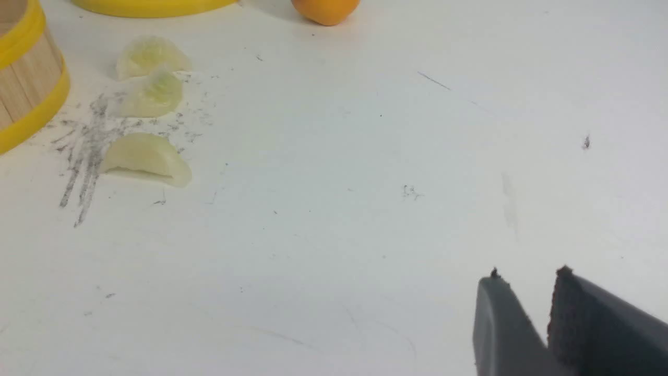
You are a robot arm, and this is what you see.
Q1. Give the depth of the spot at pixel column 247, row 181 relative to the camera. Report lengths in centimetres. No need to be exact. Leave out the unit.
A1. 32

Q2. camera to the spot at pixel column 216, row 151 distance pls
Report lengths in centimetres. No need to be exact. Leave out the unit.
A2. 34

Q3. Estimate how far from the lens the spot at pixel column 447, row 19 is. Report lengths in centimetres. No need to be exact. Leave out the unit.
A3. 50

Q4. For the log: distance between the spot at pixel column 1, row 304 and the spot at pixel column 216, row 151 in centimetres? No need to be exact. Leave out the unit.
A4. 16

Q5. Who's closer to the camera, the spot at pixel column 315, row 100 or the spot at pixel column 1, row 304?
A5. spot at pixel column 1, row 304

Q6. Guess how far the spot at pixel column 257, row 26 is from the lens. Report lengths in centimetres. No need to be exact. Leave out the unit.
A6. 49

